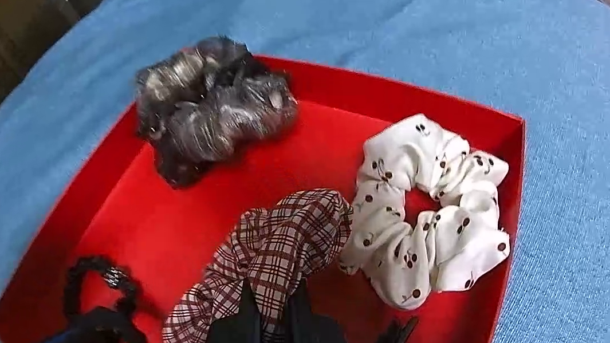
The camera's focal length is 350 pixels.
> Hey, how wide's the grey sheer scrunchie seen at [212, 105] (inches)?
Approximately 3.4 in.
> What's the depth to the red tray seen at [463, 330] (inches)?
Around 5.0 in.
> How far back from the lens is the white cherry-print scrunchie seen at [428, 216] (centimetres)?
Roughly 13.4 cm.
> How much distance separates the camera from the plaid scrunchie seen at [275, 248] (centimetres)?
Depth: 11.4 cm.
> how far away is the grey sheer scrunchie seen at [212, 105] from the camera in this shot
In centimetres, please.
About 17.2 cm from the camera.
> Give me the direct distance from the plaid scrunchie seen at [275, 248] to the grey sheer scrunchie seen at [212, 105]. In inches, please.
About 3.6 in, straight-line.
